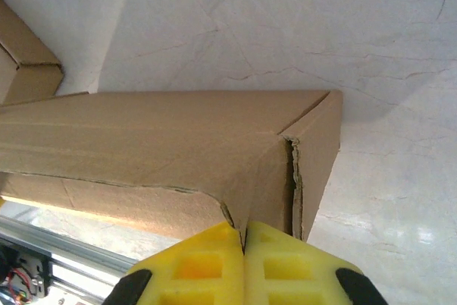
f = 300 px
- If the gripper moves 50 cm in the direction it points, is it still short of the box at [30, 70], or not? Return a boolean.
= False
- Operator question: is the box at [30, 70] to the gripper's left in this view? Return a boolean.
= True
